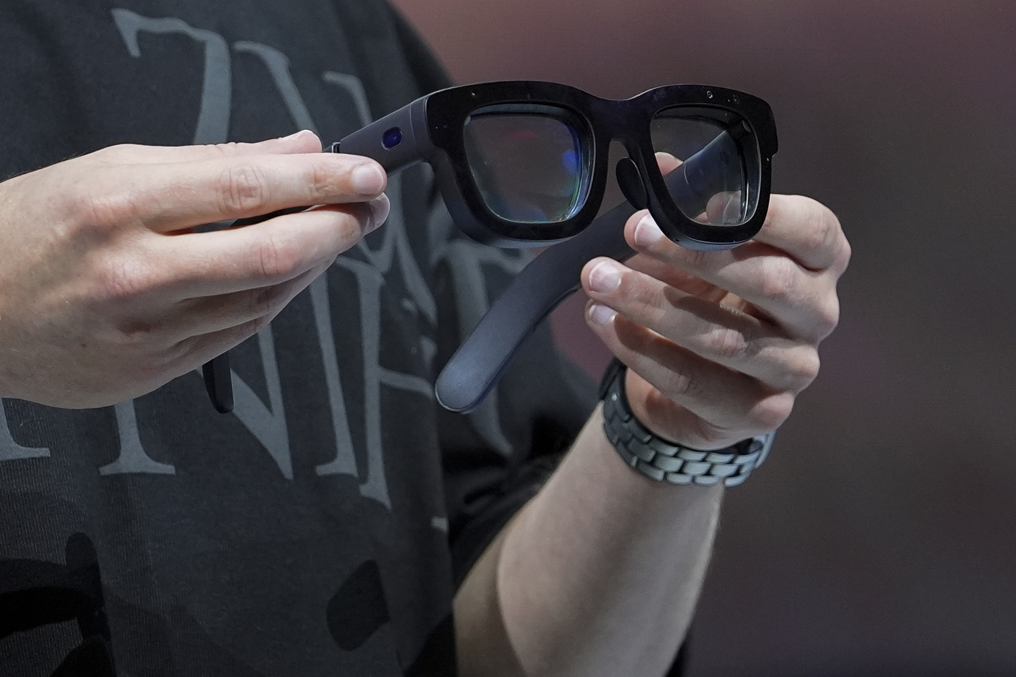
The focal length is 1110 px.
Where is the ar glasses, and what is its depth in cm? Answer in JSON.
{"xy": [561, 191], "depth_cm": 41.0}
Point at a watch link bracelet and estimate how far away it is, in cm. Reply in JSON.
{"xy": [671, 453], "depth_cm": 50.5}
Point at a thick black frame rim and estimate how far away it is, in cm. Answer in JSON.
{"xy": [599, 132], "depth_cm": 40.1}
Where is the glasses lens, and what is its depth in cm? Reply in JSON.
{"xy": [527, 161], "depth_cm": 40.9}
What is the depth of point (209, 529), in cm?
51.0
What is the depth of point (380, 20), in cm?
68.4
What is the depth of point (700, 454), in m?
0.500
